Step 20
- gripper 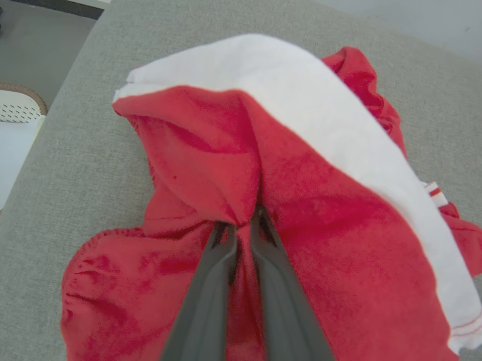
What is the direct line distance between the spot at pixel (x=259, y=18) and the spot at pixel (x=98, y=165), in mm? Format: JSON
{"answer_mm": 201}
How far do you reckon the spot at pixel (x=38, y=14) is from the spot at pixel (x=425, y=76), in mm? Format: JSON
{"answer_mm": 849}
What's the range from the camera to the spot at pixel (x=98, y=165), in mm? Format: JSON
{"answer_mm": 170}
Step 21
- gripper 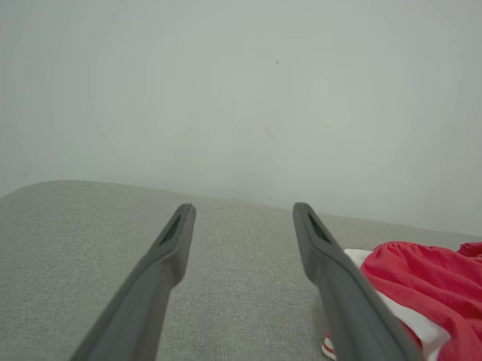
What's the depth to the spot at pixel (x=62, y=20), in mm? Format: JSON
{"answer_mm": 479}
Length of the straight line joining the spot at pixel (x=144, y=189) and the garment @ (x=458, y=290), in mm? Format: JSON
{"answer_mm": 415}
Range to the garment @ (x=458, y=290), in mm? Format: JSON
{"answer_mm": 203}
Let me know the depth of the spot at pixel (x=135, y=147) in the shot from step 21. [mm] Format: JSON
{"answer_mm": 614}
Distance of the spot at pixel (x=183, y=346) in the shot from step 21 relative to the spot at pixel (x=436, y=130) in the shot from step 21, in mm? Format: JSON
{"answer_mm": 784}
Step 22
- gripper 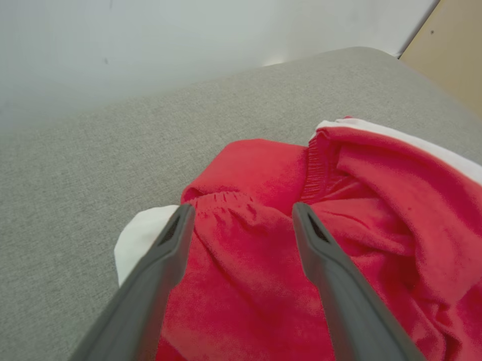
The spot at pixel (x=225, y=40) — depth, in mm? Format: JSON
{"answer_mm": 552}
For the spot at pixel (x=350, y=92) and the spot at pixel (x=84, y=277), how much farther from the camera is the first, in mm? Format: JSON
{"answer_mm": 223}
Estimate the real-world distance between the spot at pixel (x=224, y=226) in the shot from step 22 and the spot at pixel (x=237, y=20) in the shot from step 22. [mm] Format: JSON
{"answer_mm": 541}
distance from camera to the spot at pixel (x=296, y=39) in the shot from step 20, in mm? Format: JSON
{"answer_mm": 230}
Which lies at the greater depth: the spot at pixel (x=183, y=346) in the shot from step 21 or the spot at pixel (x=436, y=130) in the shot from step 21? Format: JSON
{"answer": "spot at pixel (x=436, y=130) in the shot from step 21"}
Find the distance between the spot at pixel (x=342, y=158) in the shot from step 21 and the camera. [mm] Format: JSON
{"answer_mm": 676}
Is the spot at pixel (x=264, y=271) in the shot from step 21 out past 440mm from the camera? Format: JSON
{"answer": false}
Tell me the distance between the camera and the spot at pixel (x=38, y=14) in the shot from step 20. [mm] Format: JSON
{"answer_mm": 590}
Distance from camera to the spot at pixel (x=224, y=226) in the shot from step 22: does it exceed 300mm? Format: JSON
{"answer": false}
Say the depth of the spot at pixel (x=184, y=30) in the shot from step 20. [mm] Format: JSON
{"answer_mm": 223}
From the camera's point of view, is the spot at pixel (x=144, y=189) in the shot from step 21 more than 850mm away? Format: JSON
{"answer": false}
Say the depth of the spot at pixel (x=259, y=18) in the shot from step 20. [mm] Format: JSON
{"answer_mm": 238}
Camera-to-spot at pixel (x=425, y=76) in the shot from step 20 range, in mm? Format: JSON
{"answer_mm": 233}
